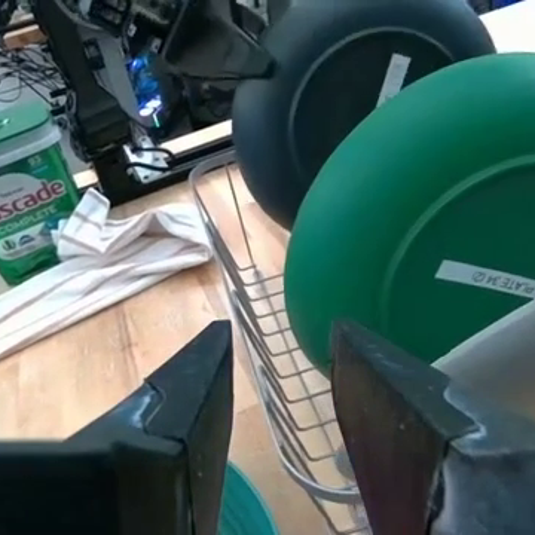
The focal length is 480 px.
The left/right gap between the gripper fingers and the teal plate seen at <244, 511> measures 0.2 inches to the left.
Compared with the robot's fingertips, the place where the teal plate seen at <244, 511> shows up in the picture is lower.
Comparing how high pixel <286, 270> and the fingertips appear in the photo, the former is higher.
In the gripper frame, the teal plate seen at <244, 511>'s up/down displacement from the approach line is 8.3 inches down.
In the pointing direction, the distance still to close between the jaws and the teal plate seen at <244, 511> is 6.0 inches.
